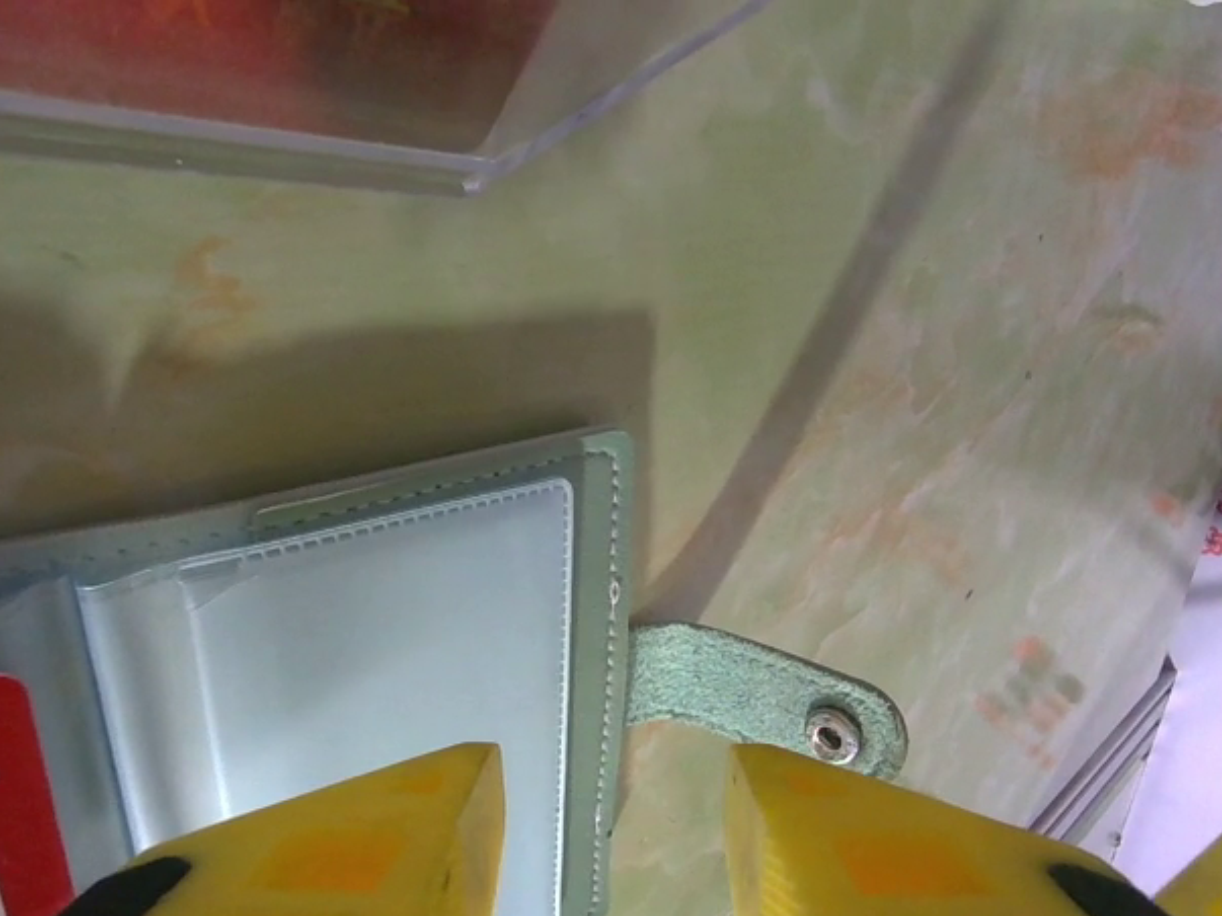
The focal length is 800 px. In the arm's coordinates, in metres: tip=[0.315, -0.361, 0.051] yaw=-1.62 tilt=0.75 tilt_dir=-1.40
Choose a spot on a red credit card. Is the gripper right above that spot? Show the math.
Red credit card: pixel (3, 767)
Where the gripper would land: (482, 637)
Error right in the image: about -0.056 m
Error up in the image: about 0.009 m (measured in the arm's xy plane; from this camera angle, the point appears below the landing spot)
Image right, in the arm's axes = (cos(yaw), sin(yaw)) = (cos(-1.62), sin(-1.62)) = (-0.049, -0.999)
Image up, in the arm's axes = (-sin(yaw), cos(yaw)) = (0.999, -0.049)
Move = error right * image right + error up * image up = -0.056 * (-0.049, -0.999) + 0.009 * (0.999, -0.049) = (0.012, 0.056) m
Target = tip + move = (0.315, -0.361) + (0.012, 0.056) = (0.327, -0.305) m
Length of the move = sqrt(0.012^2 + 0.056^2) = 0.057 m
Lined up (within 0.02 m)? 0.057 >= 0.02, so no
